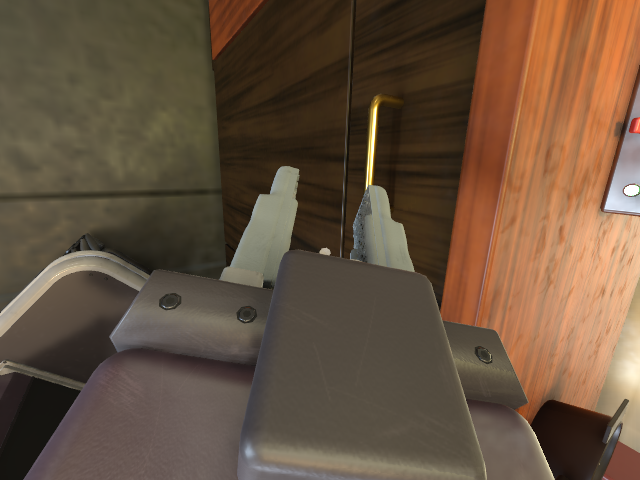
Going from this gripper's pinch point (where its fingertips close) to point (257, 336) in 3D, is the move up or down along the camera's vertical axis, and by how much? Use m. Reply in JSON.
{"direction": "down", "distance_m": 0.045}

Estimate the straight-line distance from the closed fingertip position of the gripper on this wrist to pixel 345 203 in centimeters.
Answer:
27.9

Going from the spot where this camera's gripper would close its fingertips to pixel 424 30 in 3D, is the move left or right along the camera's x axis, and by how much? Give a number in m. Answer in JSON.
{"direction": "right", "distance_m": 0.100}

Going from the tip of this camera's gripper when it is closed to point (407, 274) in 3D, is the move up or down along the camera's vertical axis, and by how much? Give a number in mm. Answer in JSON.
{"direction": "down", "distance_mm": 30}

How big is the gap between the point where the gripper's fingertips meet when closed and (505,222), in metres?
0.17

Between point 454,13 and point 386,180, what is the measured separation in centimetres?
16.6

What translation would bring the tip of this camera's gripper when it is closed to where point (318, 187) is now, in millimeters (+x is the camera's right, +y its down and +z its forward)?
(-7, -66, 325)

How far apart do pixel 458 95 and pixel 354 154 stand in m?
0.15

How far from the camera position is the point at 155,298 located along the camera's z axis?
0.07 m

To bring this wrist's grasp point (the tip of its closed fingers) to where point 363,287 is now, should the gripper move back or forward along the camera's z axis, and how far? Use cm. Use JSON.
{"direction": "back", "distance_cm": 10.4}

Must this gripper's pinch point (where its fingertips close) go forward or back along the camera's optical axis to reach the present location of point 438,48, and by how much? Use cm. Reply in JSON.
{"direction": "forward", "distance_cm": 11.8}

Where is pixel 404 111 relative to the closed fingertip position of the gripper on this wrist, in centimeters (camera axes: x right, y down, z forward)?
(8.9, -11.9, 16.0)

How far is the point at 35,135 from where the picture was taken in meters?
0.81

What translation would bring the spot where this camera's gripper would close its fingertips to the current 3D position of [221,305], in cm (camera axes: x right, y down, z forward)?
(-2.8, 3.9, -8.8)

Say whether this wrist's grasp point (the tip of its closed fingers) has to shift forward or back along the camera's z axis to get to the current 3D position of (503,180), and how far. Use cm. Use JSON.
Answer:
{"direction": "forward", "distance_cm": 6.6}

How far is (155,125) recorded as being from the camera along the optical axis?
95.6cm

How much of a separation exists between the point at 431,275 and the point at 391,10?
29.5 cm

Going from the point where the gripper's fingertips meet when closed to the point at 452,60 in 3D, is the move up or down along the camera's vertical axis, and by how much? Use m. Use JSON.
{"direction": "up", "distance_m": 0.143}

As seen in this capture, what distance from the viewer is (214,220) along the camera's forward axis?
1132 mm

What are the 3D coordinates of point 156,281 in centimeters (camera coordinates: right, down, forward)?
(-4.0, 1.0, 6.9)
